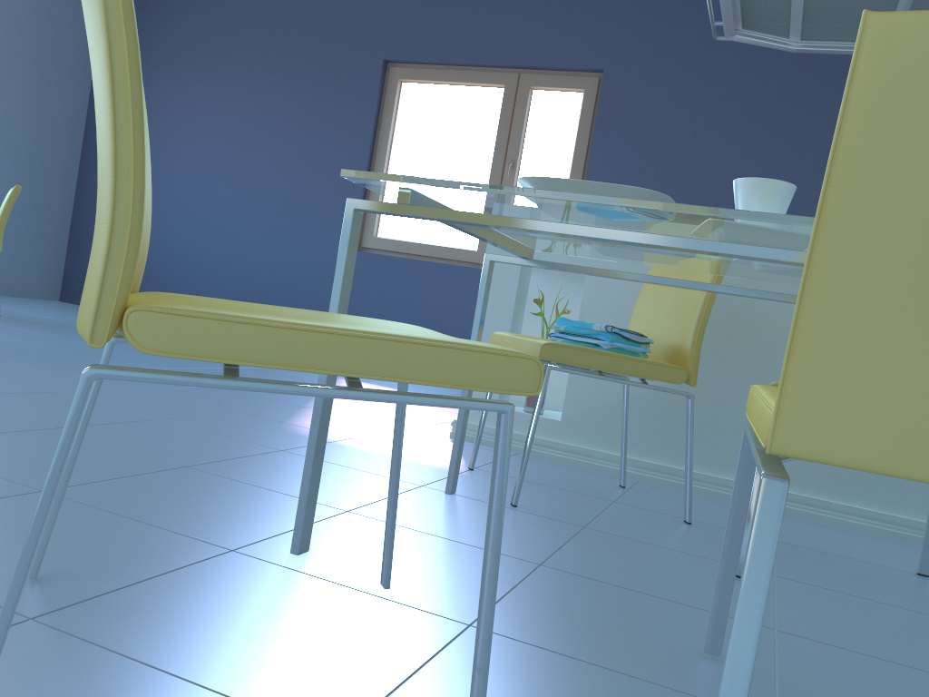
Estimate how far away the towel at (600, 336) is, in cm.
202.9
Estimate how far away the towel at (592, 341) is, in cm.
202.7
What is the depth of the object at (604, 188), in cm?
118.4
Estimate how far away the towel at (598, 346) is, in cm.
203.3
